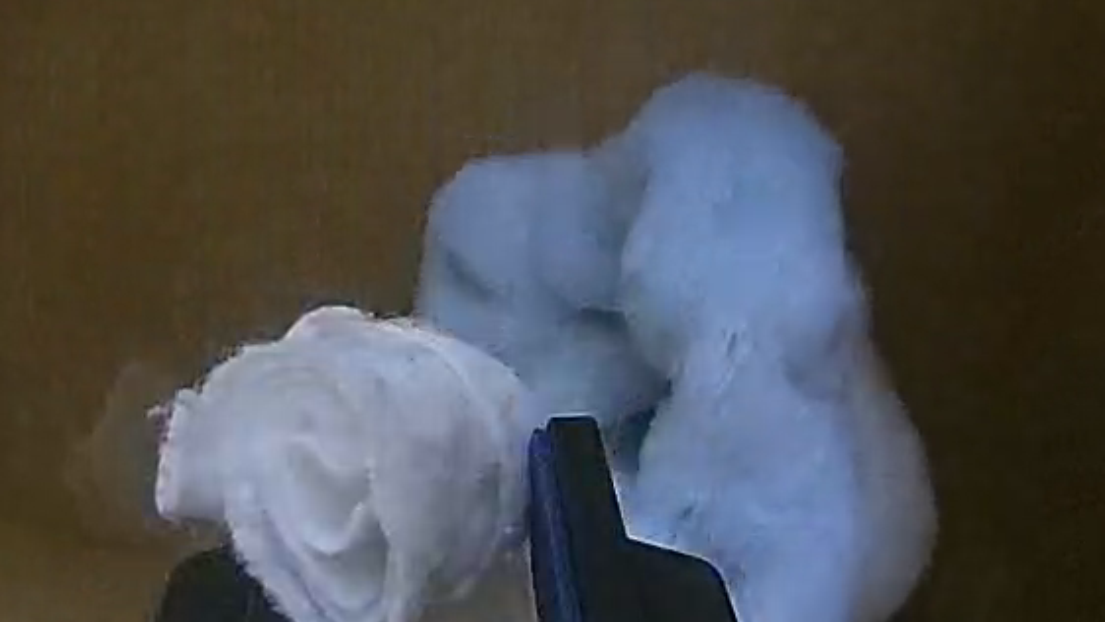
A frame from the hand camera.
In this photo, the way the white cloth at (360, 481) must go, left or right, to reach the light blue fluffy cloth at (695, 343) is right.
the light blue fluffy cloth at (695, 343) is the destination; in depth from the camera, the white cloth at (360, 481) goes farther
